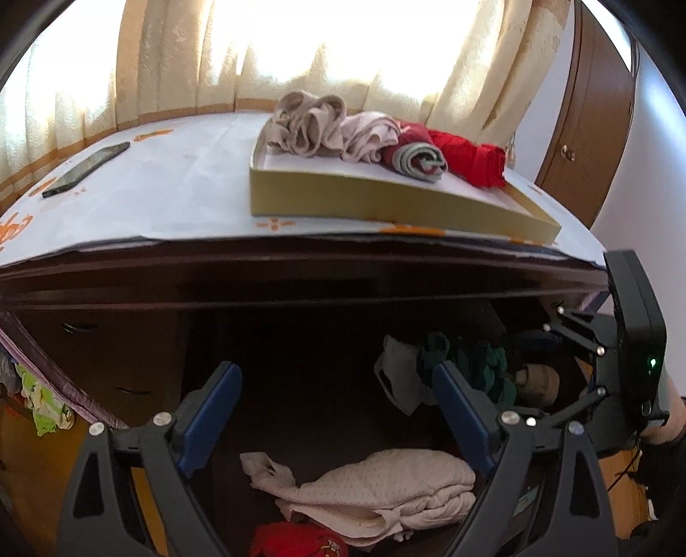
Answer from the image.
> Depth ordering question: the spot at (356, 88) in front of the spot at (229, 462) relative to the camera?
no
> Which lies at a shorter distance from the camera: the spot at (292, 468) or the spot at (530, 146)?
the spot at (292, 468)
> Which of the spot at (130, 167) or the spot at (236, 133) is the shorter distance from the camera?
the spot at (130, 167)
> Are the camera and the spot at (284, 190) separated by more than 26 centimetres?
no
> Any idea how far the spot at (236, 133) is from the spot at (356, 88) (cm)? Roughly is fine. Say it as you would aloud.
forty-four centimetres
